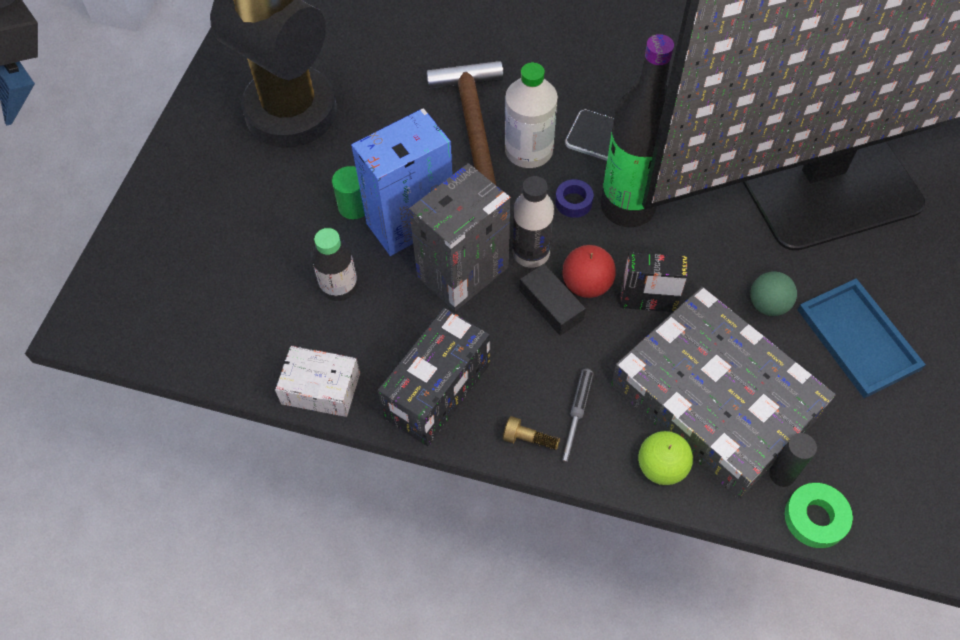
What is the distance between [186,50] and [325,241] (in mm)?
1520

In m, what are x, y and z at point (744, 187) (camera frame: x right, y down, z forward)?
(0.367, -0.184, 1.378)

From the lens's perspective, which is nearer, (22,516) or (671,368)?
(671,368)

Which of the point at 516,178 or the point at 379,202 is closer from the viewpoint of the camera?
the point at 379,202

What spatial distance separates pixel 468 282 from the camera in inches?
49.44

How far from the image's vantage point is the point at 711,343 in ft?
3.909

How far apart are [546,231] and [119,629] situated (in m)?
1.137

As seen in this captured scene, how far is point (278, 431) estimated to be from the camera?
1.988 m

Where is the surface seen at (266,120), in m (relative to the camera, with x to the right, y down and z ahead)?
(-0.302, -0.282, 1.403)

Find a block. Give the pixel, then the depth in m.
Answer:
(552, 299), 1.258 m

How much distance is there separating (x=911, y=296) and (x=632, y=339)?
0.371 m

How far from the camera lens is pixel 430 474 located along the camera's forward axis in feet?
6.362

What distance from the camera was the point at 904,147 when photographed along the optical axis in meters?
1.410

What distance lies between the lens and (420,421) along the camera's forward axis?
3.727 ft

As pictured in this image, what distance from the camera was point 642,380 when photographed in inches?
45.99

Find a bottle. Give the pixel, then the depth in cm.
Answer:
(532, 223), 123.0 cm

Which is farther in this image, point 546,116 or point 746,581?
point 746,581

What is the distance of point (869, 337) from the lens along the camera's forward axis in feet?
4.123

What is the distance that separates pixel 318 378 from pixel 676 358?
429 millimetres
